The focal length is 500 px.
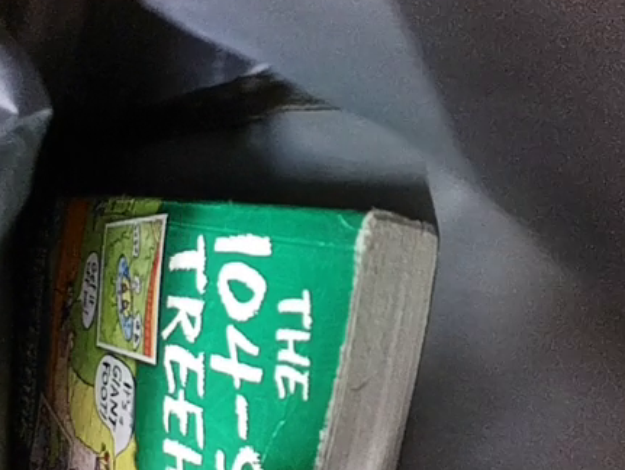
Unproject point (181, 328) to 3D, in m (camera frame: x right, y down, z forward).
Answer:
(-0.025, 0.018, 0.091)

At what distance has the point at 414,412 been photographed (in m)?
0.087

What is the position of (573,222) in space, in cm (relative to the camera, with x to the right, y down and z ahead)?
(4.1, -0.3, 7.2)

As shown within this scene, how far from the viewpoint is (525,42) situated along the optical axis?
0.079 metres

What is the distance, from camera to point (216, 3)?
0.365 feet

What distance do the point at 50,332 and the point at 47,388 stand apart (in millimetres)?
16

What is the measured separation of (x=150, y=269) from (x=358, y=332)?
0.164 feet

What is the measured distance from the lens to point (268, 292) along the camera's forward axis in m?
0.079

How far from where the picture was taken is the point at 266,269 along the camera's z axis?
0.263ft

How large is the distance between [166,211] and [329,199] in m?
0.033

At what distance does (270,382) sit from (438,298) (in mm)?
33

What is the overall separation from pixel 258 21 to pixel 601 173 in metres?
0.080

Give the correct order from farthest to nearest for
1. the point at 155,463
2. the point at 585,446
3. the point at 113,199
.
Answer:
the point at 113,199, the point at 155,463, the point at 585,446

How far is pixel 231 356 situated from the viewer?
0.271 feet

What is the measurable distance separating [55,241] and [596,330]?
0.448 feet

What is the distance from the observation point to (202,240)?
3.57 inches

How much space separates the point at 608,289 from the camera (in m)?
0.067

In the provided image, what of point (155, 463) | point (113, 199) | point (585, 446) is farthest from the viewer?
point (113, 199)

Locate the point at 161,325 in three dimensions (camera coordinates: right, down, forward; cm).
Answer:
(-3.0, 1.8, 9.6)

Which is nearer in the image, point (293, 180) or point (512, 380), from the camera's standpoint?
point (512, 380)

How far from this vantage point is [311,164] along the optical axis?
4.13 inches

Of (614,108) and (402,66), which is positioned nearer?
(614,108)

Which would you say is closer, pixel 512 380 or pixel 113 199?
pixel 512 380
